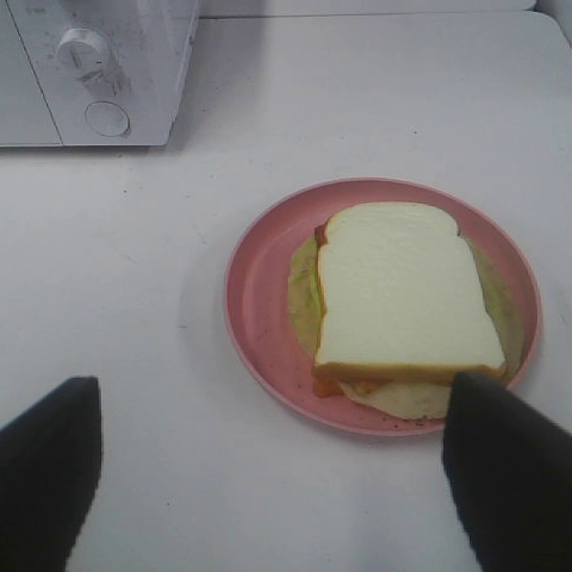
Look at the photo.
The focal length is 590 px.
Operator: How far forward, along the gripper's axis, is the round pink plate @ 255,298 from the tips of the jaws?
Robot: 28.8 cm.
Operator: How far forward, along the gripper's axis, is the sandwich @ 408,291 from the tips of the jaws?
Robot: 23.5 cm.
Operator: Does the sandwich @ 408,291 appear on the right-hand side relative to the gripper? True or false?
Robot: true
